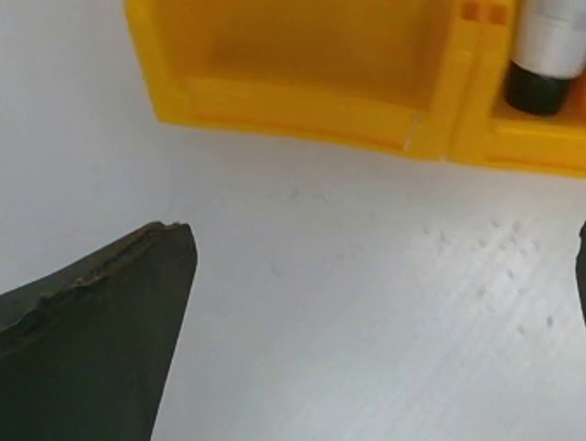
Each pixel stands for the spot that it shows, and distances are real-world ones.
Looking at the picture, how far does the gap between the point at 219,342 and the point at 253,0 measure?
0.156 meters

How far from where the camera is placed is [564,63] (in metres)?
0.258

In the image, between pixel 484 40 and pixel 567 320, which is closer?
pixel 484 40

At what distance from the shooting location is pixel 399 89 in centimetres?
29.4

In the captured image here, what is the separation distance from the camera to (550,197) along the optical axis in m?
0.302

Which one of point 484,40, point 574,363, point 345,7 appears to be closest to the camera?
point 484,40

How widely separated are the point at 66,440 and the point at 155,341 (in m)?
0.036

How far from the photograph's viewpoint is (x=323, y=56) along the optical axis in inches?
11.70

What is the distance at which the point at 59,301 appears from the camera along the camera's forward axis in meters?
0.104

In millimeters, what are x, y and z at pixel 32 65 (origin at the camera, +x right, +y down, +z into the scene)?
(-117, -71, 317)

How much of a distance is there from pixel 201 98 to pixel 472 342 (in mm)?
166

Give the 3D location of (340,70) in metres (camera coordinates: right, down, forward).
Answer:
(0.021, -0.066, 0.297)

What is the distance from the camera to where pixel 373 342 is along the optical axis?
12.63 inches

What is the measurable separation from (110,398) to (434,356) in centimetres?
22.6

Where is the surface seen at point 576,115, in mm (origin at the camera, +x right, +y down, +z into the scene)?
(118, -43, 270)

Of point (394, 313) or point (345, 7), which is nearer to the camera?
point (345, 7)

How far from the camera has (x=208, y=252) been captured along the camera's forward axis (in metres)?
0.322

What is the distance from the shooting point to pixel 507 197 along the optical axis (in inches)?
11.98

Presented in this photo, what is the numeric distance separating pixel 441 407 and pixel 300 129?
149 millimetres

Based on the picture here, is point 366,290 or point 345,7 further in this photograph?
point 366,290

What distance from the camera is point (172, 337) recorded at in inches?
5.81

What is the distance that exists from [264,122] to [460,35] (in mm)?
88

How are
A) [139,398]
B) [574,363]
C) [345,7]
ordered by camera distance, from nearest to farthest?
[139,398], [345,7], [574,363]
